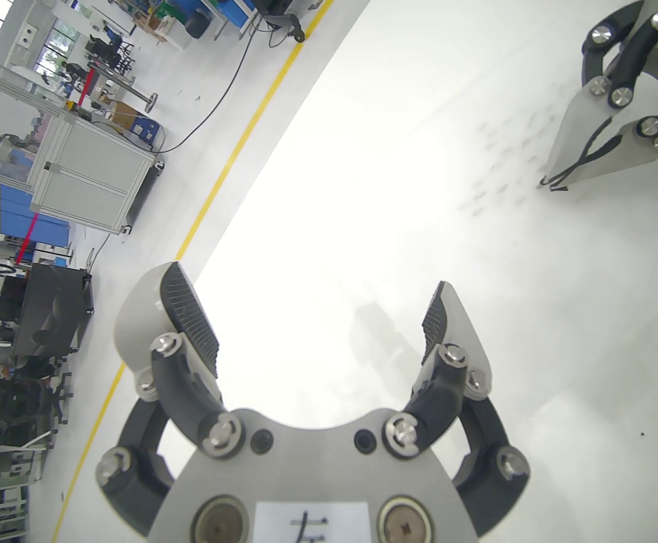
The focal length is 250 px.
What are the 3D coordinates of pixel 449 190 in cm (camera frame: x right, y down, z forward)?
(11.6, -7.3, 21.8)

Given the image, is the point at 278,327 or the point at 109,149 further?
the point at 109,149

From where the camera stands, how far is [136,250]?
7.983 feet

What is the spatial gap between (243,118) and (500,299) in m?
2.087

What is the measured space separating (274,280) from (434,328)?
237 millimetres

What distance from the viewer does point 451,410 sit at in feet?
0.215

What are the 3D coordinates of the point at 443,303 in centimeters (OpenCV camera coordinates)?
(5.5, 1.4, 10.8)

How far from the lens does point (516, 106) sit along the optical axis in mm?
199

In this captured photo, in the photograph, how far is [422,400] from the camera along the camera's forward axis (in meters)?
0.069

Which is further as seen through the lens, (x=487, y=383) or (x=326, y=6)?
(x=326, y=6)

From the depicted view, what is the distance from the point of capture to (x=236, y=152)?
1732 mm

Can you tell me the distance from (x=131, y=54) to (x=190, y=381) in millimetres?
8446

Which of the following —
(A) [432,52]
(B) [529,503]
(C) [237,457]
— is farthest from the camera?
(A) [432,52]

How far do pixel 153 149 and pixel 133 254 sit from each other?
1331 mm

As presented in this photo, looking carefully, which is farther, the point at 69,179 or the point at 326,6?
the point at 69,179

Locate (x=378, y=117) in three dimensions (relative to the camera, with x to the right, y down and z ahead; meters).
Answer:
(0.067, -0.177, 0.277)

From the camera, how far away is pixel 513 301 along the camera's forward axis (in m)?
0.178

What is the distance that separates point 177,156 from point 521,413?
2938mm

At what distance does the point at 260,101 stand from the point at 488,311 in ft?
6.642

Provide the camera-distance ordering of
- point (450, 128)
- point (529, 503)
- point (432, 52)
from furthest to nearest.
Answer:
point (432, 52) > point (450, 128) > point (529, 503)

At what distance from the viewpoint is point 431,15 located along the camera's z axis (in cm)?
26.5

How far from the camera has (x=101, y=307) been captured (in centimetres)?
271.7

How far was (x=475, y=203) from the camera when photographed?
0.204 metres
